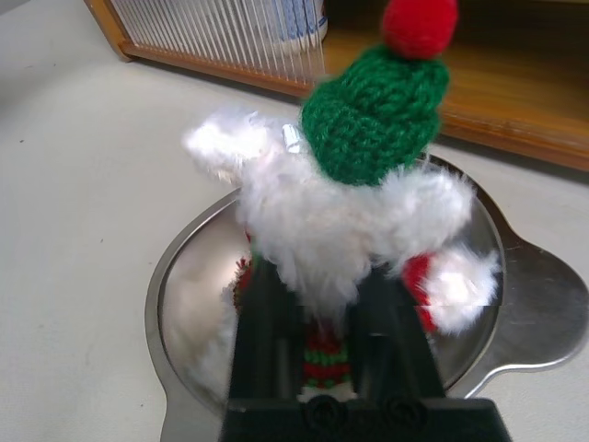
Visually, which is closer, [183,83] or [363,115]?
[363,115]

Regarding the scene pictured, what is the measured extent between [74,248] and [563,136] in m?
0.31

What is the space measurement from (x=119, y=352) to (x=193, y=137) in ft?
0.51

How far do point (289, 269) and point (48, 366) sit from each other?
0.20 metres

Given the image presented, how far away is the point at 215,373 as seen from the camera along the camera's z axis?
14.9 centimetres

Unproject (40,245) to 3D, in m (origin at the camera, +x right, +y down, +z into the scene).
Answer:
(-0.185, 0.019, 0.267)

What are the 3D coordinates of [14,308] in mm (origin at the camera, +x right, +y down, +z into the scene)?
(-180, 58, 236)

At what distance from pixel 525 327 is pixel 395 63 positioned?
4.05 inches

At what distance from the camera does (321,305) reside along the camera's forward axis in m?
0.08

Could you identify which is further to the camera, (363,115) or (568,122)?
(568,122)

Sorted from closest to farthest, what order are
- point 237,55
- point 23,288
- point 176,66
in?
point 23,288
point 237,55
point 176,66

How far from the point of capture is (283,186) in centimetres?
8.0

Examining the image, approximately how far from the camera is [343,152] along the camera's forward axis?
75 mm

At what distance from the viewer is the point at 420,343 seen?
0.07 meters

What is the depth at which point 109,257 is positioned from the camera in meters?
0.24

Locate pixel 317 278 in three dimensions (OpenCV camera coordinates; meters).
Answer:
(0.006, 0.012, 0.075)

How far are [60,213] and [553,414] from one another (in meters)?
0.32

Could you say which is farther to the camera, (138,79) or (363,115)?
(138,79)

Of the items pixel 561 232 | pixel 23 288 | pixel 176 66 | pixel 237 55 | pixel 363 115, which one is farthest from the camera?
pixel 176 66

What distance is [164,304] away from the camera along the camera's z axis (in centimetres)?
18.1

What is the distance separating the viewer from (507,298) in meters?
0.13

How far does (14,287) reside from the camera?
0.25m

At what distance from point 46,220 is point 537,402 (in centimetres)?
32.4
